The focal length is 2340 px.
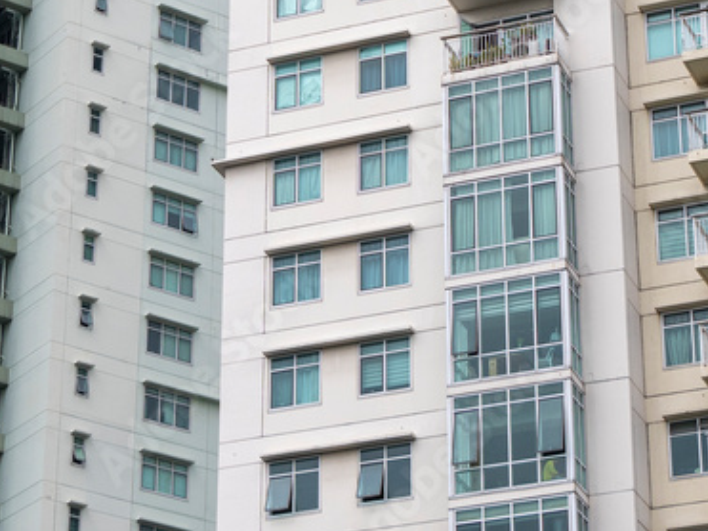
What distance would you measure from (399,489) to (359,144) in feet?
32.5

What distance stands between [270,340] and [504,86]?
30.1 feet

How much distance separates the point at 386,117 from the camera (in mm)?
63064

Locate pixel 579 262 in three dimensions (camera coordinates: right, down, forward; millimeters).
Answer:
(5661, -80, 59022)

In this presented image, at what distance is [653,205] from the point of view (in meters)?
60.0

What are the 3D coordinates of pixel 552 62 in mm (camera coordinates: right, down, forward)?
(5115, -5234, 60136)

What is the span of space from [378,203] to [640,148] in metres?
7.11

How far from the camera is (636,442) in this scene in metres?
57.2

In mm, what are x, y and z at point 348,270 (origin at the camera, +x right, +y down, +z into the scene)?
(-152, 122, 62133)

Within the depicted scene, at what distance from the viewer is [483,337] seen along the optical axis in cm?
5839

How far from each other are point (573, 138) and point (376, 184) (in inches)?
224

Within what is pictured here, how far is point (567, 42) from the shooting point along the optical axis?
6161cm

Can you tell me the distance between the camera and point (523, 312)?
58062 mm

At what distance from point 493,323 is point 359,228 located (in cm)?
563

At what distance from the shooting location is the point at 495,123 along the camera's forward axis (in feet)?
198

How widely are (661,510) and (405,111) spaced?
1314 centimetres

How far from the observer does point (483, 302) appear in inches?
2309

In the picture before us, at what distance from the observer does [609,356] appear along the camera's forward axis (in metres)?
57.9
